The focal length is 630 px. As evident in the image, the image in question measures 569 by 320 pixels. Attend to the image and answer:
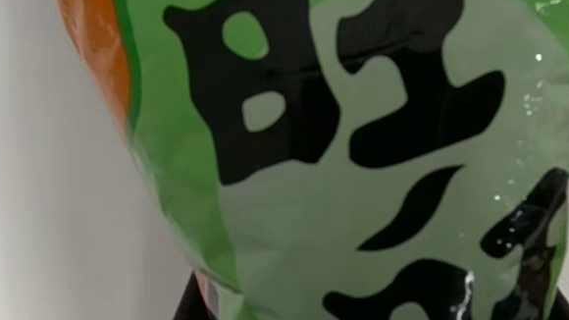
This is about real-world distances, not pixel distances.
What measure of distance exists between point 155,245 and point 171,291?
0.045 feet

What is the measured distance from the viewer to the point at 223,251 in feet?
0.206

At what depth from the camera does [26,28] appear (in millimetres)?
172

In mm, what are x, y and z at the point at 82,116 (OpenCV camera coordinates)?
(-54, -12, 174)

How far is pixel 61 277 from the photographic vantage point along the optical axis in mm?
183

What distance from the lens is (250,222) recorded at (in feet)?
0.201

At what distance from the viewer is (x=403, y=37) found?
0.182 feet

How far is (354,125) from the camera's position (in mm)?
57

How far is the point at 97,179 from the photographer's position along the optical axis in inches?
6.94

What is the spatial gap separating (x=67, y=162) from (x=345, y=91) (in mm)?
137

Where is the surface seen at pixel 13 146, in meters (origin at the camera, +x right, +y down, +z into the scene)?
(-0.075, -0.003, 0.178)

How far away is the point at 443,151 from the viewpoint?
0.186 ft

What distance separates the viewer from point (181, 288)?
17.8cm

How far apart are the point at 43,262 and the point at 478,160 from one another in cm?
15.6

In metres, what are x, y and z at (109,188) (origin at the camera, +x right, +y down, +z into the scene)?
(-0.048, 0.008, 0.176)
